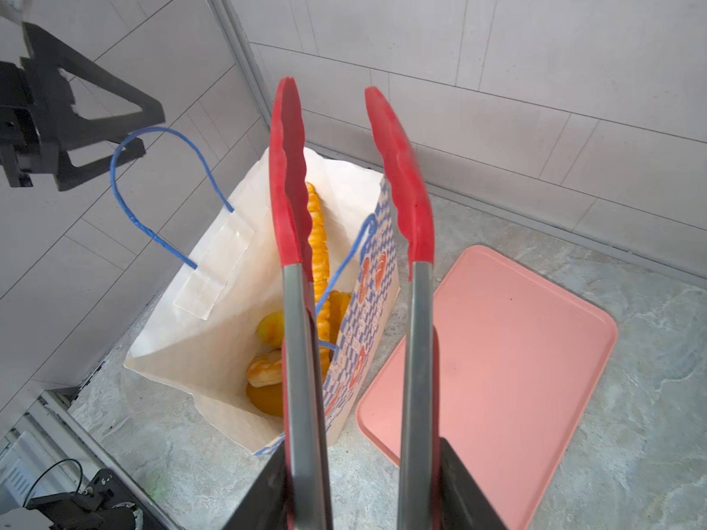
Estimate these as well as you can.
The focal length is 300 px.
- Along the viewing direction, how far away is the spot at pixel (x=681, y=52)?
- 320 mm.
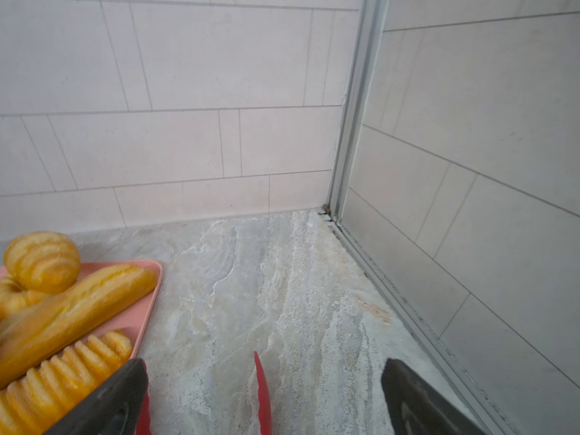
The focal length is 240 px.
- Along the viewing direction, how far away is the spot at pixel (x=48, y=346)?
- 217 mm.
